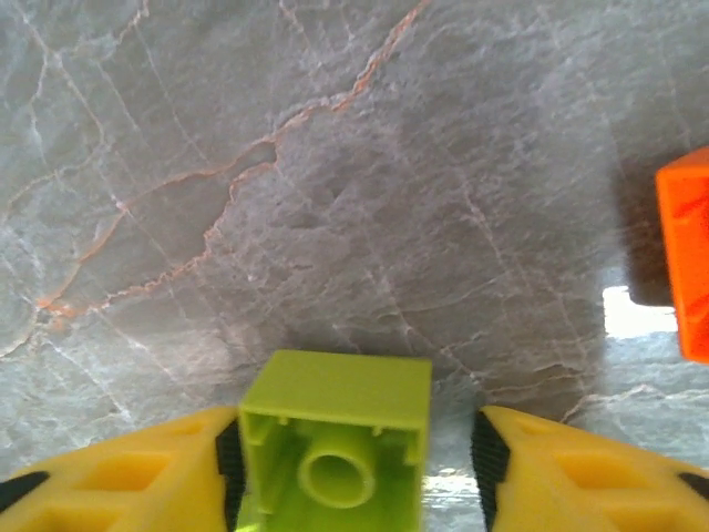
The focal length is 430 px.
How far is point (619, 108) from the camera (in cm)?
6.8
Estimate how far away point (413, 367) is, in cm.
8.5
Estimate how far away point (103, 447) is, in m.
0.070
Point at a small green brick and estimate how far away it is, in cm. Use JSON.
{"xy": [338, 426], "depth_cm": 8.1}
